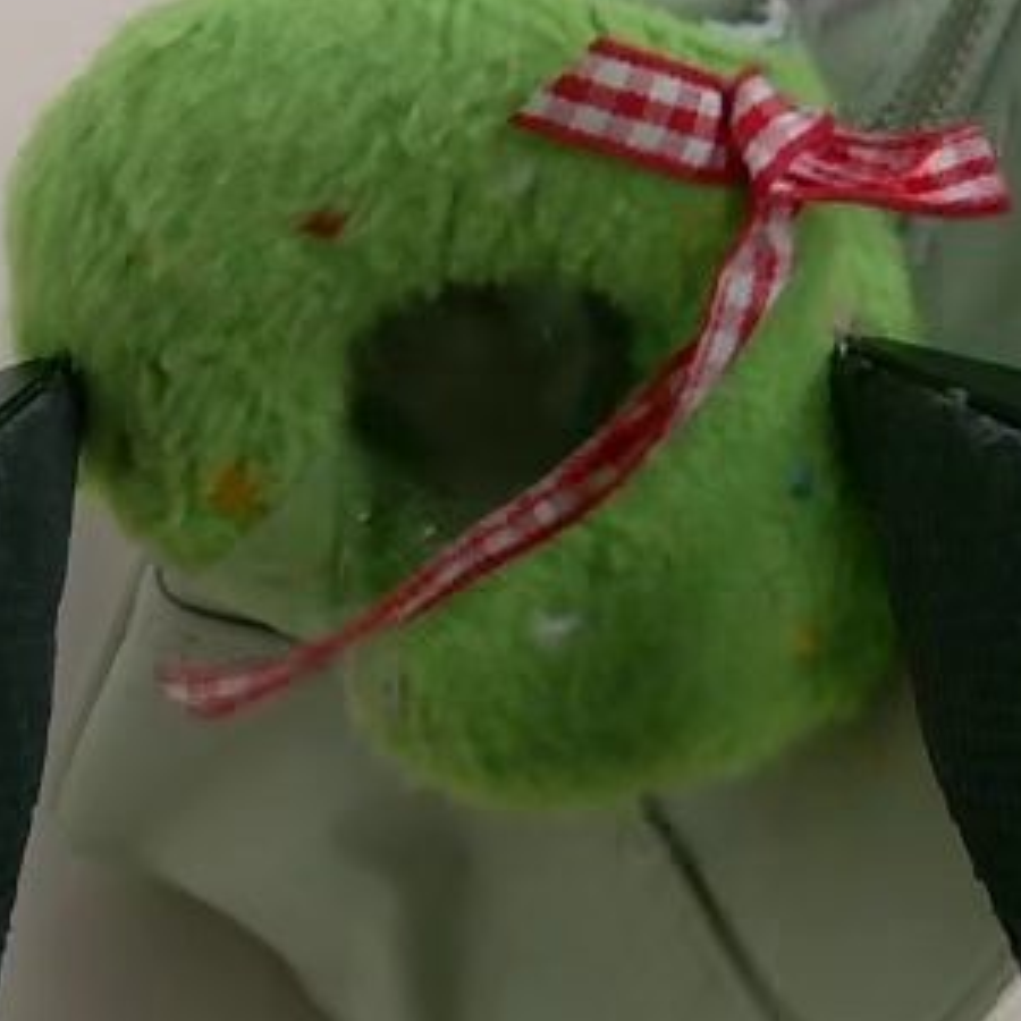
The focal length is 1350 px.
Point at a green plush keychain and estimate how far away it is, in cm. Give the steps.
Pixel: (447, 270)
Opposite edges: (12, 264), (835, 463)
Size in pixels = sqrt((835 - 12)^2 + (463 - 264)^2) = 847 px
Real size ≈ 6.5 cm
Distance from the camera = focal length * real size / size in pixels = 1350 * 6.5 / 847 = 10.4 cm
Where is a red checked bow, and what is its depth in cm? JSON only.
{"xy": [658, 114], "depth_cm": 9.6}
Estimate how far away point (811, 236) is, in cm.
9.8
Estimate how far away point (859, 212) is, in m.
0.10
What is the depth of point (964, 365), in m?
0.09
